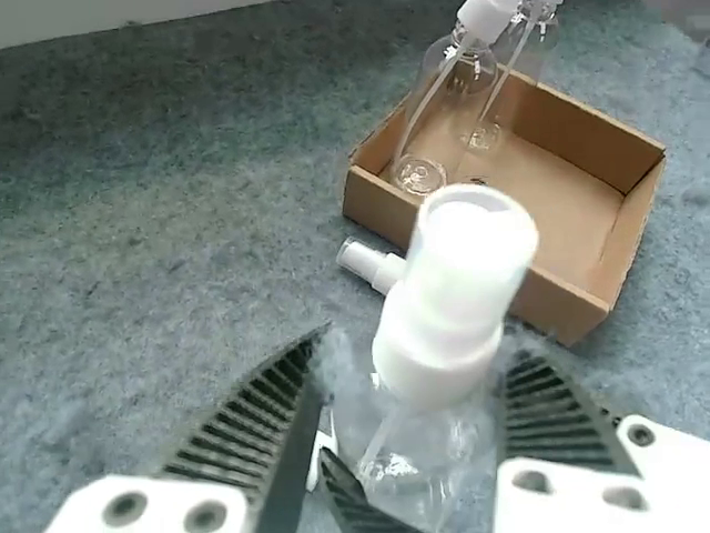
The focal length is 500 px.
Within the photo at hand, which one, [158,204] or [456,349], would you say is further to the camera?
[158,204]

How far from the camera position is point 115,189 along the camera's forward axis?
29.0 centimetres

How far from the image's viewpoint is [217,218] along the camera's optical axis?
0.953 ft

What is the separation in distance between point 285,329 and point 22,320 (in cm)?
12.4

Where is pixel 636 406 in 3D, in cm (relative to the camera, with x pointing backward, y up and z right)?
(-26.7, -7.6, 15.0)

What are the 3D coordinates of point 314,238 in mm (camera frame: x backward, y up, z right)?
(-294, 15, -24)

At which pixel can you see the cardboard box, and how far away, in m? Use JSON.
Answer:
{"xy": [555, 301], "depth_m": 0.259}

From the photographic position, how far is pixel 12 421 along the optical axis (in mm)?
215

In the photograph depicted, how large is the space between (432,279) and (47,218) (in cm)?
26.1

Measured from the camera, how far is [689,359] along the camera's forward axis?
28.9 cm

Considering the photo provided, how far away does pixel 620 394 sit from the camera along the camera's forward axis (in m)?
0.270

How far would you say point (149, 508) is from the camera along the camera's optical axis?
73 millimetres

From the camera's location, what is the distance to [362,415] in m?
0.114

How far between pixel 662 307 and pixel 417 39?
0.279 metres

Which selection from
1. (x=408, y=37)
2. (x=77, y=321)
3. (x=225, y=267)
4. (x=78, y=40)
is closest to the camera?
(x=77, y=321)

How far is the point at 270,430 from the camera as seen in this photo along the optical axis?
0.318ft

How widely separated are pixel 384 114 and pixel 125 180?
18.1cm

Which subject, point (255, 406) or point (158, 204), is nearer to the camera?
point (255, 406)
